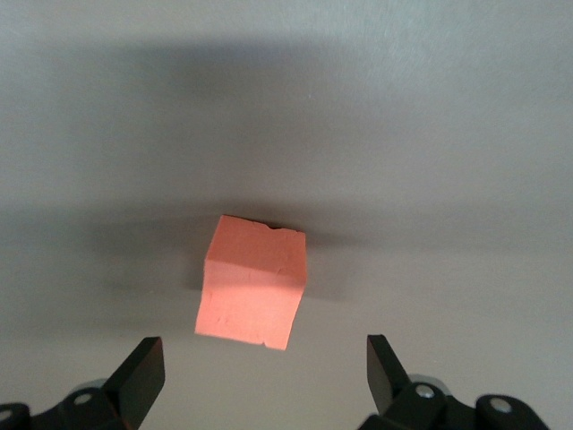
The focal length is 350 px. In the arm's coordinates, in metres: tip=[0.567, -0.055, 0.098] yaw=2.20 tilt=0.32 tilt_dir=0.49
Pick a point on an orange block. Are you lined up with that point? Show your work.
Orange block: at (255, 263)
Going straight down, the gripper lands at: (273, 280)
Error right in the picture ≈ -0.012 m
Error up in the picture ≈ 0.007 m
Picture right, in the arm's axes = (cos(yaw), sin(yaw)) = (cos(2.20), sin(2.20)) = (-0.589, 0.808)
Picture up, in the arm's axes = (-sin(yaw), cos(yaw)) = (-0.808, -0.589)
Move = error right · picture right + error up · picture up = -0.012 · (-0.589, 0.808) + 0.007 · (-0.808, -0.589) = (0.001, -0.014) m
Target = tip + move = (0.567, -0.055) + (0.001, -0.014) = (0.568, -0.069) m
Distance to move = √(0.001² + (-0.014)²) = 0.014 m
Lined up (within 0.02 m)? 0.014 < 0.02, so yes
